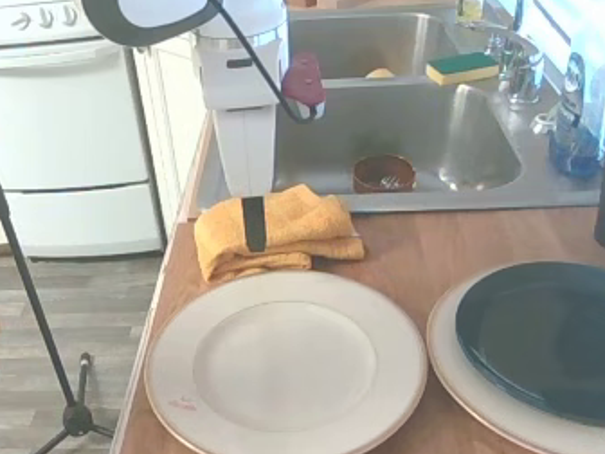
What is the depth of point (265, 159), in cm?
58.0
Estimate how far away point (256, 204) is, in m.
0.655
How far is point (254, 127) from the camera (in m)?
0.571
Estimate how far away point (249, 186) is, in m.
0.593
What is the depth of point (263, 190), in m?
0.597
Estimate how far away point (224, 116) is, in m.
0.576
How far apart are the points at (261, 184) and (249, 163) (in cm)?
2.3
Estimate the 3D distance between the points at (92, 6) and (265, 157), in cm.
18.1
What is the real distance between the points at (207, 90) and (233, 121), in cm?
3.2
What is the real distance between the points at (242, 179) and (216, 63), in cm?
9.9
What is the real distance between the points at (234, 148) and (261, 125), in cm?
3.0
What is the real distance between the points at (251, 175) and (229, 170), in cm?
1.9
